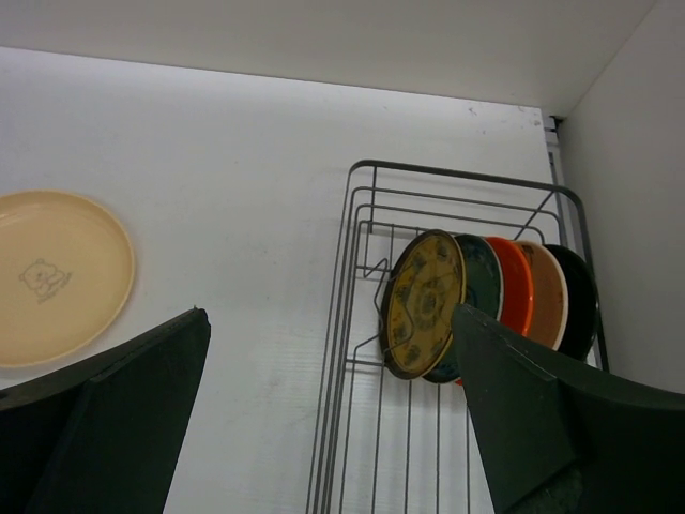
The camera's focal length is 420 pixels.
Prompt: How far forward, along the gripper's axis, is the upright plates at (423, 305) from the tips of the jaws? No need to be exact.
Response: roughly 16 centimeters

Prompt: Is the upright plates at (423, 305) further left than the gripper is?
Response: no

